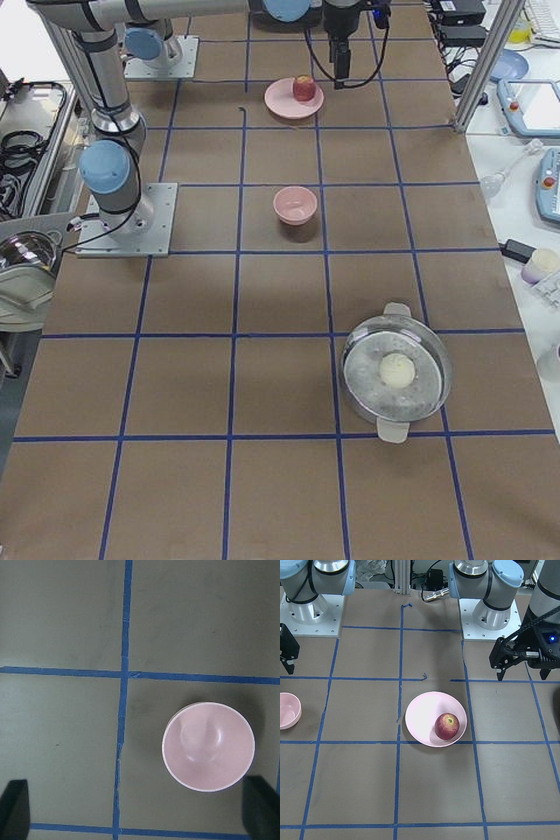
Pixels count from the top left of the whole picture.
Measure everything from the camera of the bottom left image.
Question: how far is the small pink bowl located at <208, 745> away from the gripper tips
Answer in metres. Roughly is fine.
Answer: 0.38

